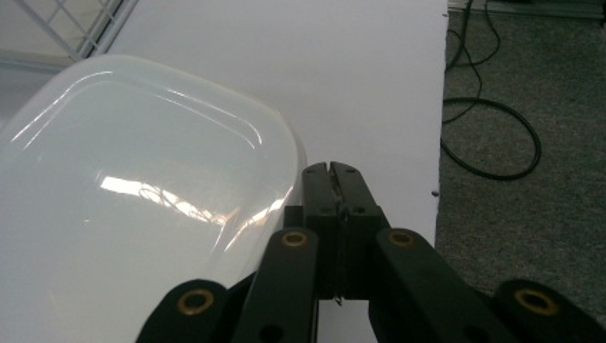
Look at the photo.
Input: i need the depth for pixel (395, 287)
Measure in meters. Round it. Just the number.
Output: 0.06
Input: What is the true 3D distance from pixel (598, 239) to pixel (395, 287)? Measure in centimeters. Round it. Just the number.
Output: 107
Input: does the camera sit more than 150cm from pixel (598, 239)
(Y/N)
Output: N
